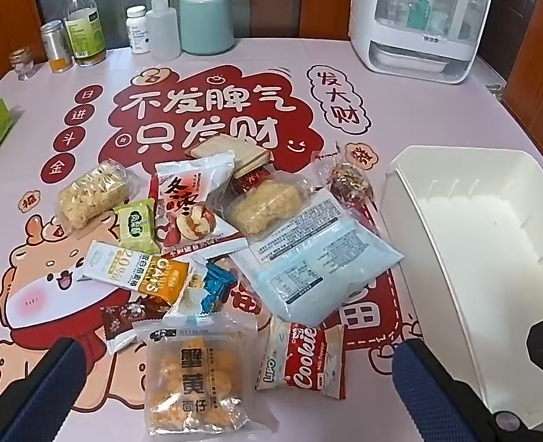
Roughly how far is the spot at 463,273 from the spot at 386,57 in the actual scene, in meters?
0.45 m
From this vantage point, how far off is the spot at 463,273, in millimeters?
391 mm
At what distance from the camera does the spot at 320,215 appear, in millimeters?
382 mm
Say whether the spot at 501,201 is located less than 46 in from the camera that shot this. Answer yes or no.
Yes
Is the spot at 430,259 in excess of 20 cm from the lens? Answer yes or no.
Yes
